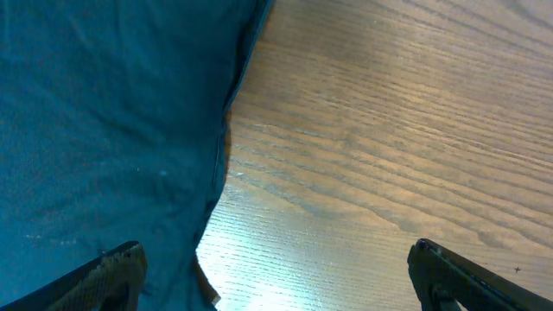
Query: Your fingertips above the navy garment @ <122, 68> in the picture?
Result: No.
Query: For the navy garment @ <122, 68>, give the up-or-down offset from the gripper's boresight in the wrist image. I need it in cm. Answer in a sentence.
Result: For the arm to point straight at the navy garment @ <122, 68>, its up/down shift in the gripper's own frame is 4.5 centimetres up.
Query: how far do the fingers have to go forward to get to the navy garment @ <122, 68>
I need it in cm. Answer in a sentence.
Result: Along the tool axis, the navy garment @ <122, 68> sits beyond the tool tip by 10.8 centimetres.
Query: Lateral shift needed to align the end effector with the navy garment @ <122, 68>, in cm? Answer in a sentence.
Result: I need to move sideways to line up with the navy garment @ <122, 68>, and the move is 9.7 centimetres left.
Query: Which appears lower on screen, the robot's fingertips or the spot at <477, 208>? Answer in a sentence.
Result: In the shot, the robot's fingertips appear lower than the spot at <477, 208>.
